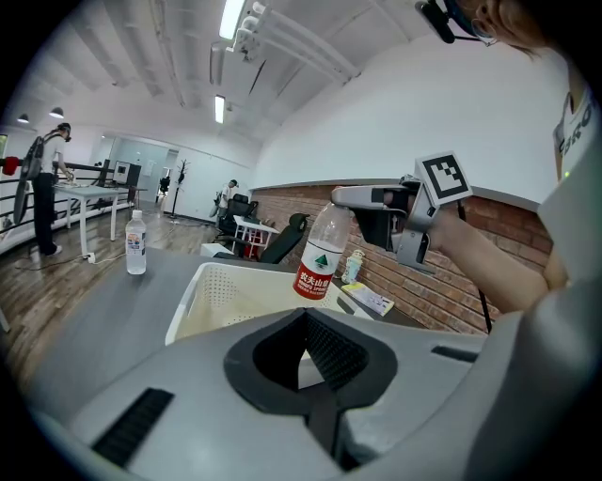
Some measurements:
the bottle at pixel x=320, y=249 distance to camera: 0.7 ft.
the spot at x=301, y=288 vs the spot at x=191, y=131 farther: The spot at x=191, y=131.
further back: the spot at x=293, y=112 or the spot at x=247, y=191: The spot at x=247, y=191.
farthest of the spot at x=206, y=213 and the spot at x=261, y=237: The spot at x=206, y=213.
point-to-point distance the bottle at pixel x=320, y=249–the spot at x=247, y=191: 16.1 ft.
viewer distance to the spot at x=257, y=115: 9.0 ft.
